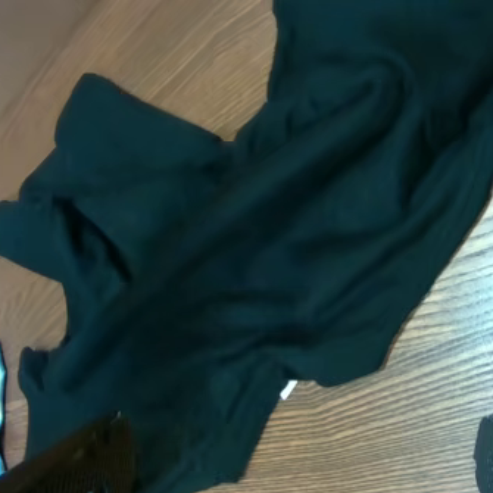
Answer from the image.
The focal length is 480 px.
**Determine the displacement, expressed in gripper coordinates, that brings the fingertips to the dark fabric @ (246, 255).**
left: 1.7 in, down: 2.8 in, forward: 10.0 in

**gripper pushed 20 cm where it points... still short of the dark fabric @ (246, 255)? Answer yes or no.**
yes

